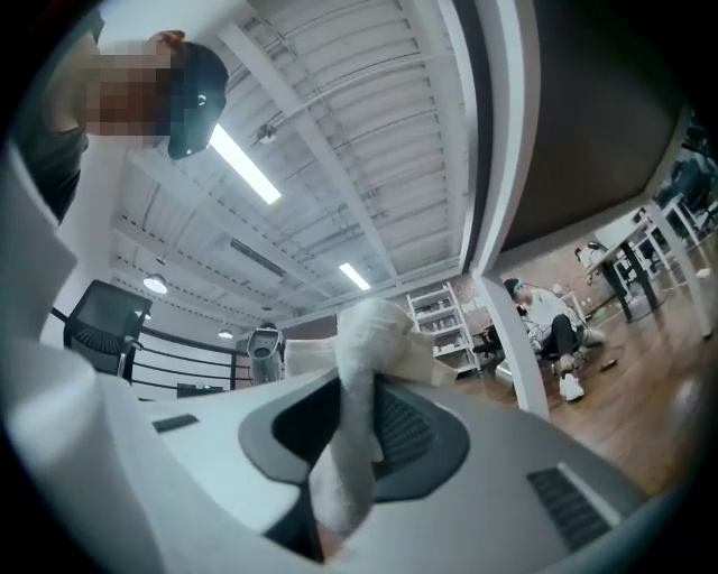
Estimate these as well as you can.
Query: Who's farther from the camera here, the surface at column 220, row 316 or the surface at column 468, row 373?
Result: surface at column 220, row 316
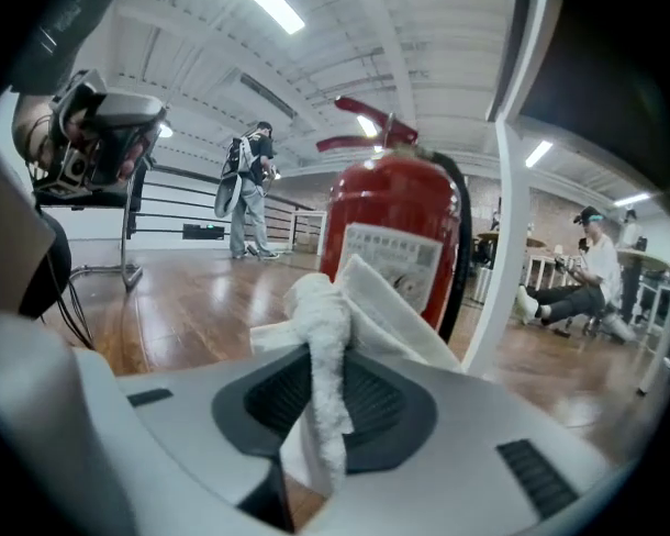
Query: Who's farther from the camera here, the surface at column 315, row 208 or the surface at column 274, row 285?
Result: surface at column 315, row 208
